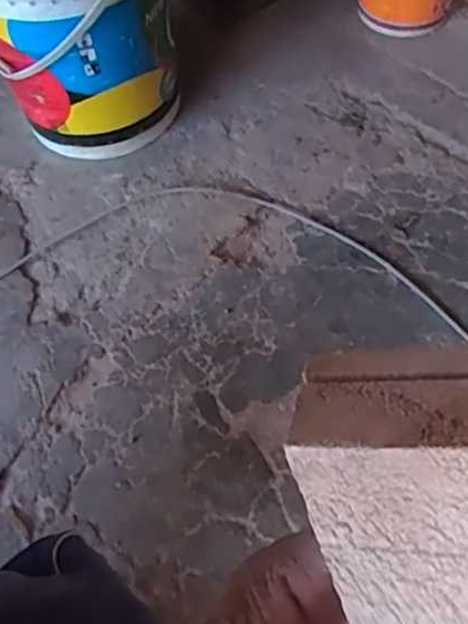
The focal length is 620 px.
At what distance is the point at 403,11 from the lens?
1.063 meters

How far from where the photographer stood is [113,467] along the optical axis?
0.769 m

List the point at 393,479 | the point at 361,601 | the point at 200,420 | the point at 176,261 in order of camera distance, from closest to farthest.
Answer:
the point at 393,479
the point at 361,601
the point at 200,420
the point at 176,261

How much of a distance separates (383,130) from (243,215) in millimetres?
288

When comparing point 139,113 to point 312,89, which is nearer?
point 139,113

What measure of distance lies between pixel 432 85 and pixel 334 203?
325 millimetres

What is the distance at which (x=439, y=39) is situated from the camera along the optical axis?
1.092 m

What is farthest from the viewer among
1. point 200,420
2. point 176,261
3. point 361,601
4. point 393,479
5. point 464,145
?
point 464,145

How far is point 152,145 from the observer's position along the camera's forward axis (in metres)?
0.998

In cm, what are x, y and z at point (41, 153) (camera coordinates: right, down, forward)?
(-31.9, -26.6, 100.2)

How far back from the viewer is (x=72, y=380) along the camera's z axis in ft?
2.683

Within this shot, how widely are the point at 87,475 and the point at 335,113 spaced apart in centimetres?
68.2

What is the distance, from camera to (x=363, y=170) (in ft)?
3.144

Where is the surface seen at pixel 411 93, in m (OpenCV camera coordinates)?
(0.308, -0.382, 1.039)

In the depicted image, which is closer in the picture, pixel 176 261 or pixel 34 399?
pixel 34 399

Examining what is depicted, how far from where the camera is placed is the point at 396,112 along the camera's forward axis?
1.020 meters

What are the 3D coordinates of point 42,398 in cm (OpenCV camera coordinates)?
(-24.5, 10.7, 81.0)

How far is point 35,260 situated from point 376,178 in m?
0.533

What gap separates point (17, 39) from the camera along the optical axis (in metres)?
0.773

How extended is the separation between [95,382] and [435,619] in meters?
0.693

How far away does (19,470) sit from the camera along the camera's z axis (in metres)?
0.770

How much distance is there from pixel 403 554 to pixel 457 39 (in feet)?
3.782

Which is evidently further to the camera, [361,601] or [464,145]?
[464,145]
